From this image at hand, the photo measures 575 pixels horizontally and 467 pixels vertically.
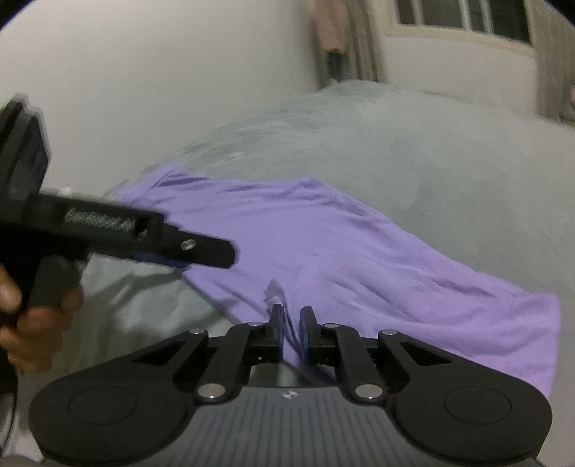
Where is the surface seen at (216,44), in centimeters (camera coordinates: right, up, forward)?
(-42.8, 118.5, 115.3)

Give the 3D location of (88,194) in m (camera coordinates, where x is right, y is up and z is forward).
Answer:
(-0.859, 0.233, 0.872)

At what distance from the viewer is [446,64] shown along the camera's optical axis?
1.52 metres

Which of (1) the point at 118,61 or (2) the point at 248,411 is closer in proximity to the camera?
(2) the point at 248,411

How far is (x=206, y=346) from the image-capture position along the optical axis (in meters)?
0.09

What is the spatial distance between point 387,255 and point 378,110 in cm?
65.4

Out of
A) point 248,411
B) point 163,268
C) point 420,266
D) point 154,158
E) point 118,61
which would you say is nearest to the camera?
point 248,411

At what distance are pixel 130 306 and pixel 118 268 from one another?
0.07m

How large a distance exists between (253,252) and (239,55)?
65.11 inches

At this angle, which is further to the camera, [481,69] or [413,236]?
[481,69]

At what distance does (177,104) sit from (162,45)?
0.35 meters

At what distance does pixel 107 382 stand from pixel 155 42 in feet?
4.74

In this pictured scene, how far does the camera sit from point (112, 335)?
188mm

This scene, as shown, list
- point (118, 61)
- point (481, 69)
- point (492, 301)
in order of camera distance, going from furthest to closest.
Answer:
1. point (481, 69)
2. point (118, 61)
3. point (492, 301)

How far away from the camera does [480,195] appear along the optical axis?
0.880 feet

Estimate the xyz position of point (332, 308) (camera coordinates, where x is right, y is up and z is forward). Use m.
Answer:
(0.025, -0.036, 0.159)

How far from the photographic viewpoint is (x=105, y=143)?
872 mm

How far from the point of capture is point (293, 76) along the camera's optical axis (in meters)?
1.81

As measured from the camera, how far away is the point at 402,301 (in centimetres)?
15.5

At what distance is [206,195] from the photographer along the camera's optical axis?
33.9 cm

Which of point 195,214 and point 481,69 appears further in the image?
point 481,69

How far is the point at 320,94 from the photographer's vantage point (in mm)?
1025

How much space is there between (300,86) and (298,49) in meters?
0.35
